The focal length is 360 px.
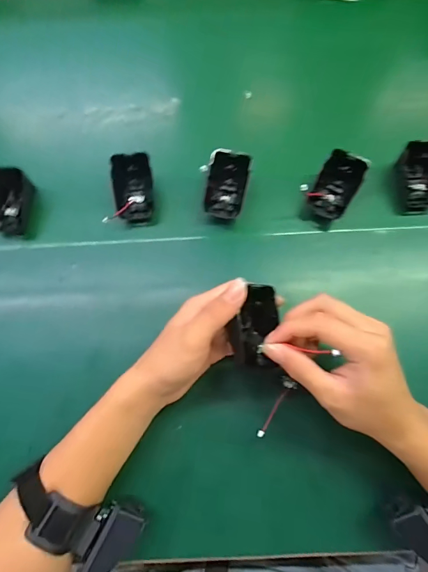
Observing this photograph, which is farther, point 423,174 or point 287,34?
point 287,34

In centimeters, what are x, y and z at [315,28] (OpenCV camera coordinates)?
(16.6, -42.2, 59.1)

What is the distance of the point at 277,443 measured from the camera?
33.6 cm

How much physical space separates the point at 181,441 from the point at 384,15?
659 millimetres

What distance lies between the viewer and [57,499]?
10.80 inches

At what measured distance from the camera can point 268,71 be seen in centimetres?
65.8

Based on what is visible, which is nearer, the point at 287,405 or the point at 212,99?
the point at 287,405

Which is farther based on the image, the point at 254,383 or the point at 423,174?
the point at 423,174

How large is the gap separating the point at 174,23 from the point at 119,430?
63.2 centimetres

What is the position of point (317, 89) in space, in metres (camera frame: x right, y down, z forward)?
(0.188, -0.359, 0.657)

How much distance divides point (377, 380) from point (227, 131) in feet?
2.059

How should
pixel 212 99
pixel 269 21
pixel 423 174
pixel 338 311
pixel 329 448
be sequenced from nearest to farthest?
pixel 338 311 < pixel 329 448 < pixel 423 174 < pixel 269 21 < pixel 212 99

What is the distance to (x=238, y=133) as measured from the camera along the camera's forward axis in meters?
0.742

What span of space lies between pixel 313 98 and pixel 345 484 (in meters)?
0.634

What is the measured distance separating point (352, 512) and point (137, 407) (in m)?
0.211

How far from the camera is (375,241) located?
388 millimetres

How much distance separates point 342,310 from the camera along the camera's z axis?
27.1 cm

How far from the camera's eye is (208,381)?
1.139 feet

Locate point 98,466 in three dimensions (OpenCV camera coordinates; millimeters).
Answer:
(-94, 146, 293)

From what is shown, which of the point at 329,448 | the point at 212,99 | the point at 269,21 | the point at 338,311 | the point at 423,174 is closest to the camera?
the point at 338,311

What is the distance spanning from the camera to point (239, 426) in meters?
0.341

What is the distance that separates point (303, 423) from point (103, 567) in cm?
20.1

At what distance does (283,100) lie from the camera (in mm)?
687
